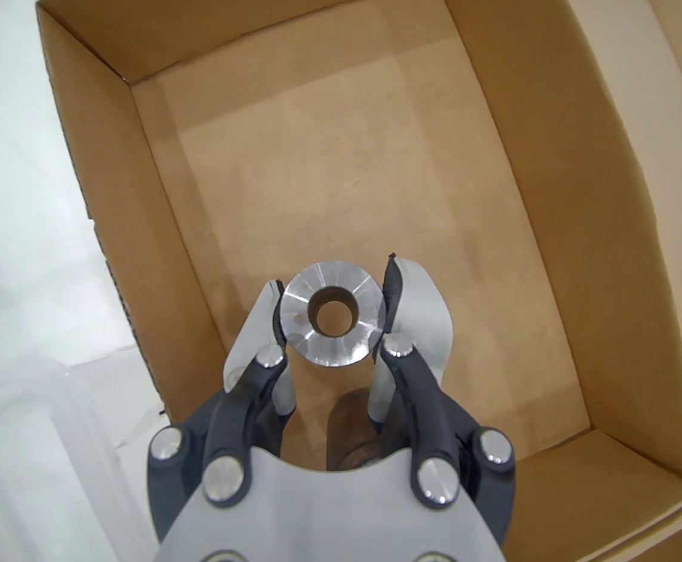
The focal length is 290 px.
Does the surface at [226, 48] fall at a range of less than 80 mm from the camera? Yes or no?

No.

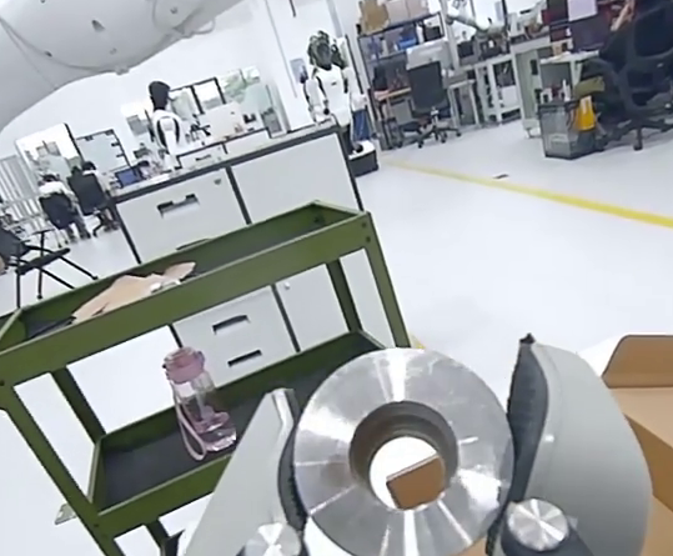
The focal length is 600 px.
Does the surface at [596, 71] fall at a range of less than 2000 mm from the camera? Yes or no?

No.

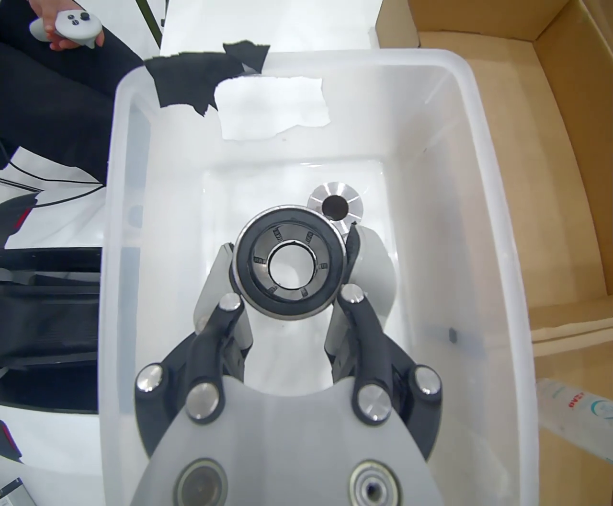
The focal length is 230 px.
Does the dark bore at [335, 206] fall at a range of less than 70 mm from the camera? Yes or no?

No.

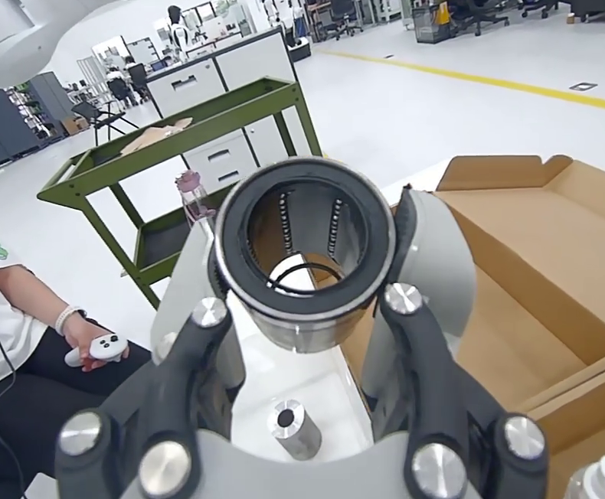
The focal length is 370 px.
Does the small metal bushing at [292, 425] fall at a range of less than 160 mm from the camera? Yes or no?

No.

